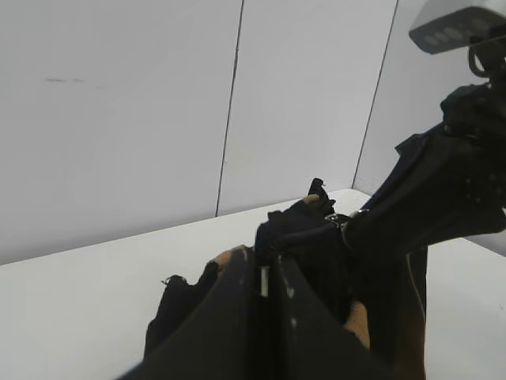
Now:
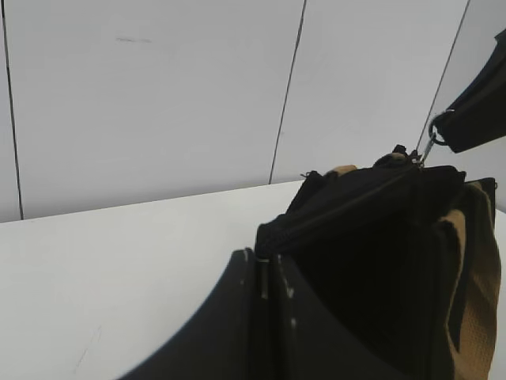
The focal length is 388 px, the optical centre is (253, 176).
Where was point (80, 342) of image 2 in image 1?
out of view
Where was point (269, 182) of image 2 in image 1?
[216, 214]
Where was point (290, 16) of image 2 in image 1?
[226, 54]
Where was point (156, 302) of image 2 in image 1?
[93, 358]
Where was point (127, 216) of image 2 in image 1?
[61, 264]
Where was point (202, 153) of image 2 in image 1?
[143, 191]
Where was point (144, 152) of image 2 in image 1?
[79, 193]
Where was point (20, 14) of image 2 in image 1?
out of view
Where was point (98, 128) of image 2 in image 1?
[27, 171]
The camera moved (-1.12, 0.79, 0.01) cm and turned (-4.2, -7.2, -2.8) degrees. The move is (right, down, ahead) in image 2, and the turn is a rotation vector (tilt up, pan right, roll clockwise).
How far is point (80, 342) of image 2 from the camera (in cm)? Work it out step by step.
Same point in image 1: out of view, so can't triangulate
Estimated depth ≈ 32.7 cm
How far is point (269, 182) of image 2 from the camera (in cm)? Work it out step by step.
Same point in image 1: (216, 214)
Lens distortion: small
Without the rotation = (216, 214) rotated by (4.2, 7.2, 2.8) degrees = (264, 185)
Parallax in x = 264 - 269 = -5 px, too small to triangulate
Estimated depth ≈ 70.6 cm
